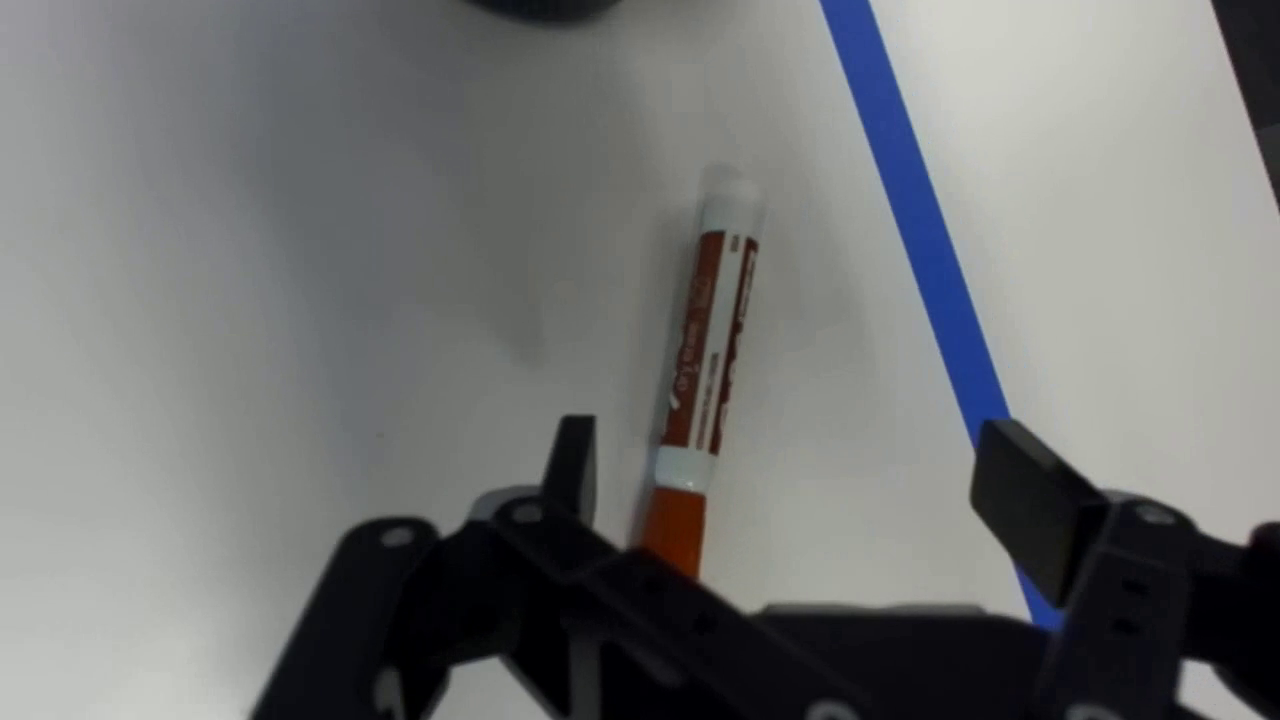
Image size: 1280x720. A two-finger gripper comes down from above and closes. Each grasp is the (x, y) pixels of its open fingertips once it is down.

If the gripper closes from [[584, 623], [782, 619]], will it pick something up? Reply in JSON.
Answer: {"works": false, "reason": "misses"}

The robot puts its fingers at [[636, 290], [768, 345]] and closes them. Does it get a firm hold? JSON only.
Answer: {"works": true}

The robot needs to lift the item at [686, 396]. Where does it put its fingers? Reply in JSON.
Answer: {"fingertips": [[640, 330], [753, 371]]}

